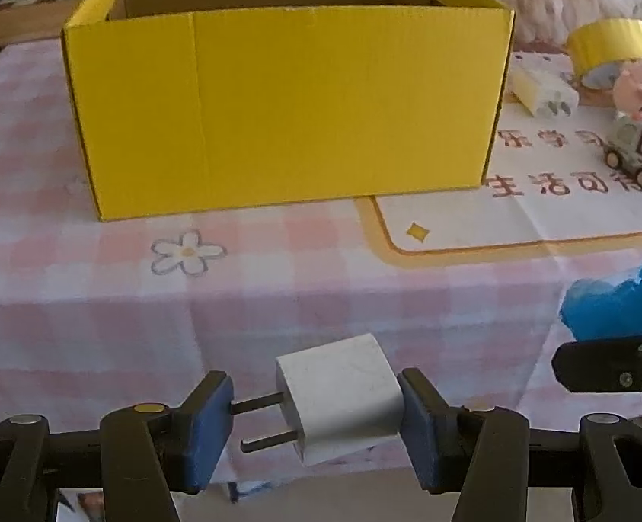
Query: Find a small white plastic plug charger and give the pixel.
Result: (338, 405)
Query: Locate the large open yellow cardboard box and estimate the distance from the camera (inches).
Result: (285, 99), 11in
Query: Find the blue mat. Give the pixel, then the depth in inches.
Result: I can't see the blue mat here.
